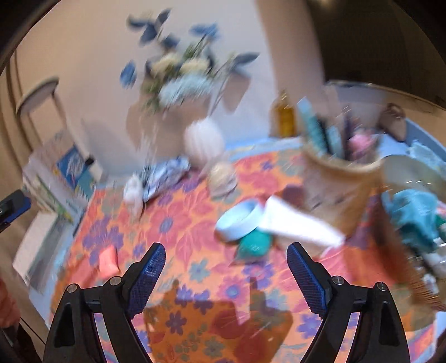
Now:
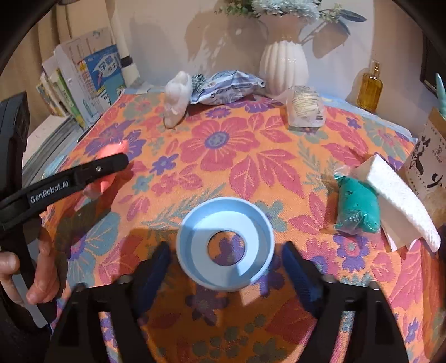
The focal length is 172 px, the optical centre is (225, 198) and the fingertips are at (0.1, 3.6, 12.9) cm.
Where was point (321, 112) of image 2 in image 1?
[232, 176]
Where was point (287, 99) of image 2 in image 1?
[206, 174]
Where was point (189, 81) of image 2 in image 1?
[138, 183]
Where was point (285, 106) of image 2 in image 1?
[208, 179]
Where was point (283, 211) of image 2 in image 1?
[208, 264]
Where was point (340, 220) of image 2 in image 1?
[238, 260]
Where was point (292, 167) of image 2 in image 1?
[213, 231]
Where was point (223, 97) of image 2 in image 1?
[166, 185]
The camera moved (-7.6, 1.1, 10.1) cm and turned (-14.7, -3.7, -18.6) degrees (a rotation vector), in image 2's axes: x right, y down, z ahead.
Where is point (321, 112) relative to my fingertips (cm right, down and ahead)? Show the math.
In image 1: (232, 176)
Lens distortion: too large to triangulate
Estimated depth ~ 18.8 cm
Right of the camera ~ 13.3 cm
Down from the camera ~ -11.7 cm
Offset = (right, down, depth) - fingertips = (13.3, -11.7, 18.8) - (0.1, 3.6, 12.9) = (13.2, -15.3, 5.9) cm
Would the fingertips close on that exact spot? no
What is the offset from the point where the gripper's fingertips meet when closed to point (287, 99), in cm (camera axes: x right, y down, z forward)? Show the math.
In image 1: (206, 174)
Lens distortion: too large to triangulate
Estimated depth ~ 21.1 cm
Right of the camera ~ 9.2 cm
Down from the camera ~ -14.5 cm
Offset = (right, down, depth) - fingertips = (9.2, -14.5, 21.1) - (0.1, 3.6, 12.9) = (9.1, -18.1, 8.2) cm
Would the fingertips close on that exact spot? no
